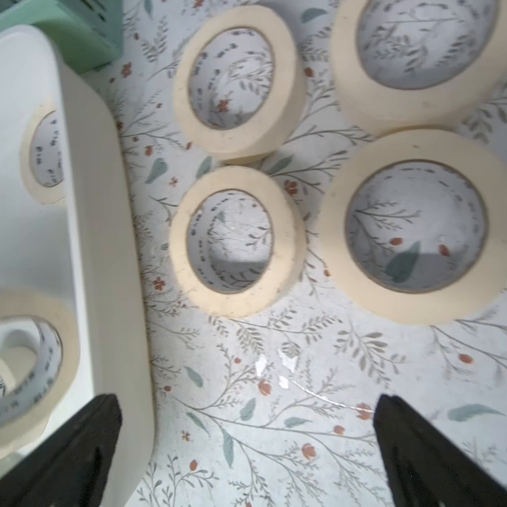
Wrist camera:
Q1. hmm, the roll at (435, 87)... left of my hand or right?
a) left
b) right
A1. b

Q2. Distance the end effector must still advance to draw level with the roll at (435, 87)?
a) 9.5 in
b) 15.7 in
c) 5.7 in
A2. c

